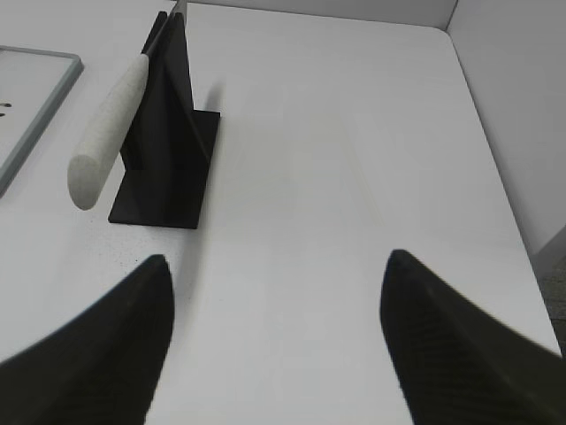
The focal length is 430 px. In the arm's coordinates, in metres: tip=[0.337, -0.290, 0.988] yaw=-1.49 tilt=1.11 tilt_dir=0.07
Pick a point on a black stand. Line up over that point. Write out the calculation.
Black stand: at (168, 148)
Where the gripper would land: below the image
Offset right in the image: about -0.089 m
Offset up in the image: about 0.218 m
Image right, in the arm's axes = (cos(yaw), sin(yaw)) = (cos(-1.49), sin(-1.49)) = (0.081, -0.997)
Image up, in the arm's axes = (-sin(yaw), cos(yaw)) = (0.997, 0.081)
Move = offset right * image right + offset up * image up = -0.089 * (0.081, -0.997) + 0.218 * (0.997, 0.081) = (0.210, 0.106) m
New position = tip + move = (0.337, -0.290) + (0.210, 0.106) = (0.547, -0.184) m
Distance to move = sqrt(0.210^2 + 0.106^2) = 0.235 m
Lined up to begin with (within 0.02 m)? 0.235 >= 0.02, so no
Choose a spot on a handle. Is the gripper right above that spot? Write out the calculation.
Handle: at (95, 155)
Where the gripper would land: below the image
Offset right in the image: about -0.097 m
Offset up in the image: about 0.115 m
Image right, in the arm's axes = (cos(yaw), sin(yaw)) = (cos(-1.49), sin(-1.49)) = (0.081, -0.997)
Image up, in the arm's axes = (-sin(yaw), cos(yaw)) = (0.997, 0.081)
Move = offset right * image right + offset up * image up = -0.097 * (0.081, -0.997) + 0.115 * (0.997, 0.081) = (0.107, 0.106) m
New position = tip + move = (0.337, -0.290) + (0.107, 0.106) = (0.444, -0.184) m
Distance to move = sqrt(0.107^2 + 0.106^2) = 0.151 m
Lined up (within 0.02 m)? 0.151 >= 0.02, so no
